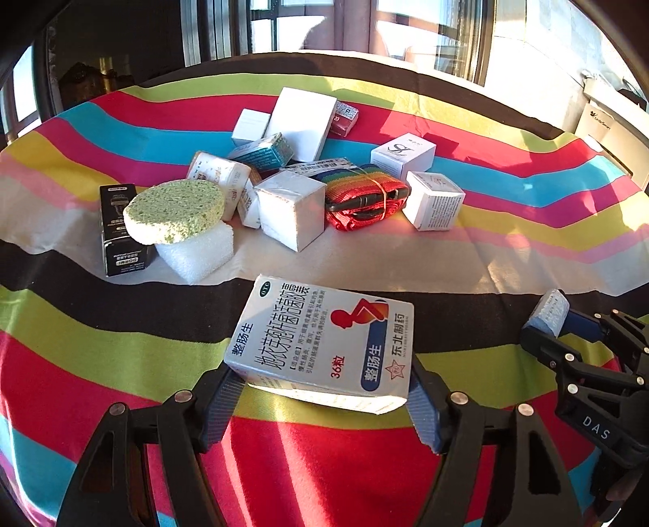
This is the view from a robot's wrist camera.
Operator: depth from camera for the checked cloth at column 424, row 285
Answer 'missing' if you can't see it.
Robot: missing
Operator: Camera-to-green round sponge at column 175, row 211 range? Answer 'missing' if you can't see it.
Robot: 13.8cm
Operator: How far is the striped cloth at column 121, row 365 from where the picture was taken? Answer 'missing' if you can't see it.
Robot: 11.7cm
